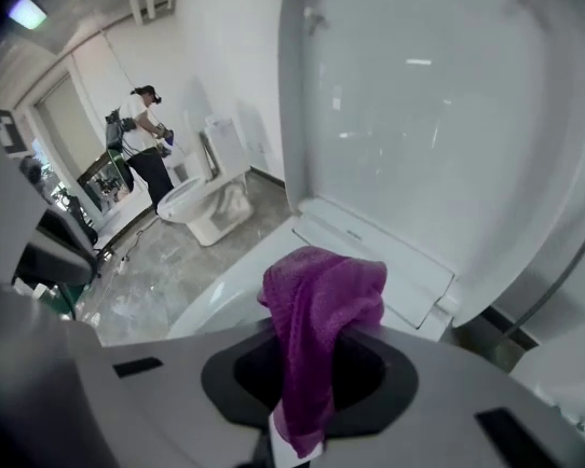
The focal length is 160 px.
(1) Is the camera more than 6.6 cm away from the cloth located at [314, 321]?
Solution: Yes
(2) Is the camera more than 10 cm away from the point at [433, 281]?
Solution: Yes
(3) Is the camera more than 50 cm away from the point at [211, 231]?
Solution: Yes
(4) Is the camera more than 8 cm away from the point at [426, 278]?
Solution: Yes
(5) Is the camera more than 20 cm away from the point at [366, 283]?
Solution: No
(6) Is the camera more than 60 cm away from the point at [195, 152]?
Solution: Yes
